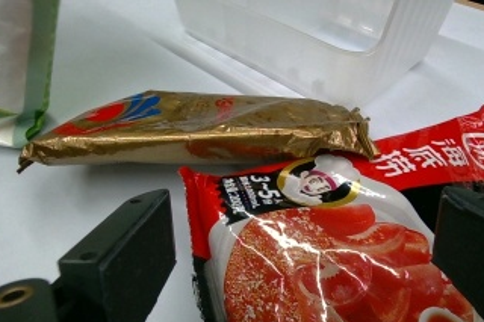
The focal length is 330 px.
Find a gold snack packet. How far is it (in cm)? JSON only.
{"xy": [162, 127], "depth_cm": 17.2}
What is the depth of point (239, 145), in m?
0.17
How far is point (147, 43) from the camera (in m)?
0.32
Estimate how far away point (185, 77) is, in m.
0.28
